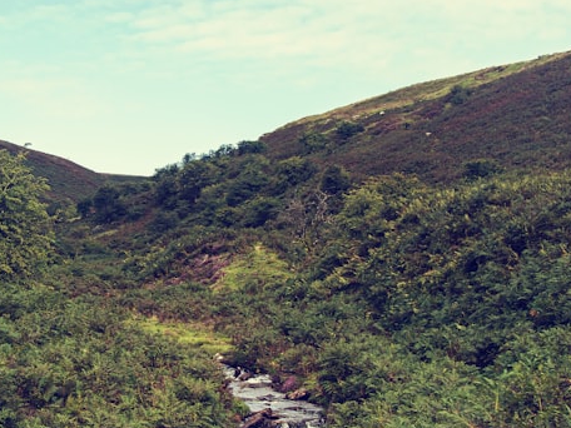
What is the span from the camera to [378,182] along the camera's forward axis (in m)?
41.7

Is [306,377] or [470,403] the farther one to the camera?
[306,377]

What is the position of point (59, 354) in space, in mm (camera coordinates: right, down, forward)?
(-5826, 3635, 15908)

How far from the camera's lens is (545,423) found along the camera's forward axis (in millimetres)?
9982

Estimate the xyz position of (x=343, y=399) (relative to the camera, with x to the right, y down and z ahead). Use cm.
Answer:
(161, 547, 1941)

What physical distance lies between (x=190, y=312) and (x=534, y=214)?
16.0m

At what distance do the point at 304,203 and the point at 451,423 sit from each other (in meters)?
35.4

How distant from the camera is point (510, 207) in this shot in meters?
26.3

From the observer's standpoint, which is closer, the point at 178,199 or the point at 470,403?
the point at 470,403

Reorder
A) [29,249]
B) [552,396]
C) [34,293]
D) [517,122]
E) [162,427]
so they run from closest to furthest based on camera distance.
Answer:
[552,396]
[162,427]
[34,293]
[29,249]
[517,122]

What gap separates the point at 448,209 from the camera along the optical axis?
28.3m

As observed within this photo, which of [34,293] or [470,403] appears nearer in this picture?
[470,403]

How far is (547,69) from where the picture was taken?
70.1 metres

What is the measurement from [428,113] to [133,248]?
35.1 meters

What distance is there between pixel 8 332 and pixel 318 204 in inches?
1194

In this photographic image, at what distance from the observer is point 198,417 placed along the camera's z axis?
51.7ft

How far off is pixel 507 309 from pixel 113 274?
91.7 feet

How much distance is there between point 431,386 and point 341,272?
14.5 metres

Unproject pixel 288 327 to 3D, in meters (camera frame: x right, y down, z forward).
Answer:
(0.02, 4.72, 27.12)

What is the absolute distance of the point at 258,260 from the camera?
4049cm

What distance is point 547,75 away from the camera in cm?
6722

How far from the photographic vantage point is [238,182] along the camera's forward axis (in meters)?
57.5

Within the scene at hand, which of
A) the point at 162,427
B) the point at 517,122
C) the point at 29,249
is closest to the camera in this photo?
the point at 162,427
